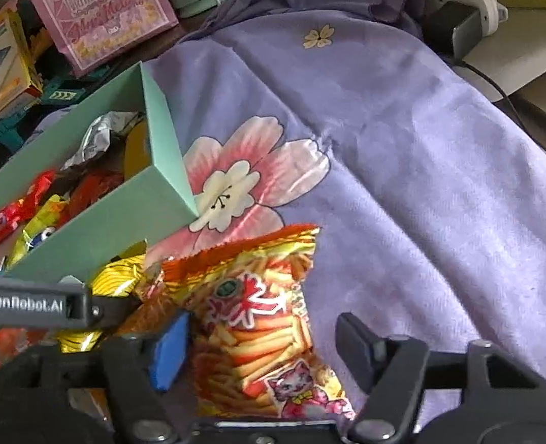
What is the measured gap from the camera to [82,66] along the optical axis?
56.3 centimetres

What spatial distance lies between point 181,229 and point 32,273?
0.13 metres

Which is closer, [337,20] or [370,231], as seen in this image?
[370,231]

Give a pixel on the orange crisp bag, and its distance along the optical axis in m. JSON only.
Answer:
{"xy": [263, 325], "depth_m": 0.124}

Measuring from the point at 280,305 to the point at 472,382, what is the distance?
0.07 metres

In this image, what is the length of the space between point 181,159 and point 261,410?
25.3 cm

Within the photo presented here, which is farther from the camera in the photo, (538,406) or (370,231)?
(370,231)

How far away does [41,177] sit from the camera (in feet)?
1.34

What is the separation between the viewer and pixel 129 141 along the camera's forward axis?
1.200 ft

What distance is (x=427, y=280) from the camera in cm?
17.7

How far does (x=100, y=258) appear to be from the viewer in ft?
0.87

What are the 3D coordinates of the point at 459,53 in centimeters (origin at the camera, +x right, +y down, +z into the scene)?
(18.9, -17.1, 32.3)

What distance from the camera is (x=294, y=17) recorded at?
0.42 metres

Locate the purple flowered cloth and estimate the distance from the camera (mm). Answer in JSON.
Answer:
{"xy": [426, 157], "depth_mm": 229}

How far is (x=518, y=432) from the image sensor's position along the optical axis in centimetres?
4.7

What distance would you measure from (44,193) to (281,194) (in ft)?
1.03

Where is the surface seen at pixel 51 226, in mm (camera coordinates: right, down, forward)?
(-223, 3, 334)

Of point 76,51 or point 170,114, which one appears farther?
point 76,51

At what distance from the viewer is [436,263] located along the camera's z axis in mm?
182
